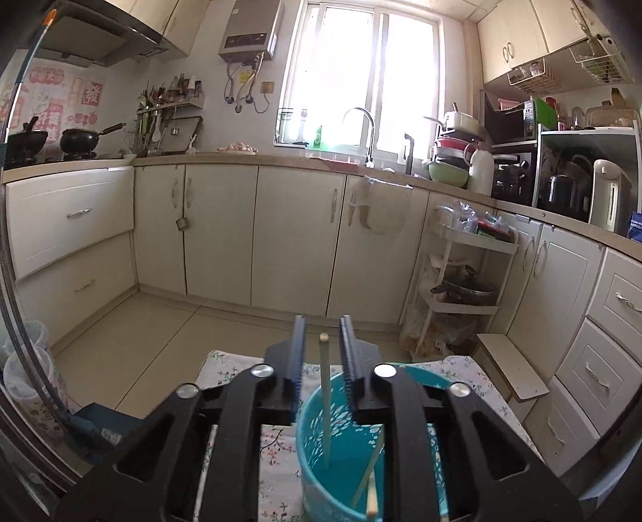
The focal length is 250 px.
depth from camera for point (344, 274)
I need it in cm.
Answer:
Maybe 109.1 centimeters.
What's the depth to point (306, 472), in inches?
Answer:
Approximately 3.5 inches.
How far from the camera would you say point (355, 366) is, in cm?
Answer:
It's about 8.0 centimeters away.
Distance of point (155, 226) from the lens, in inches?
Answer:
It's about 41.2 inches away.
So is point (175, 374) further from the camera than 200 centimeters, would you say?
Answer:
No.
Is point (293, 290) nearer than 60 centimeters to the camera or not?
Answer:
No.
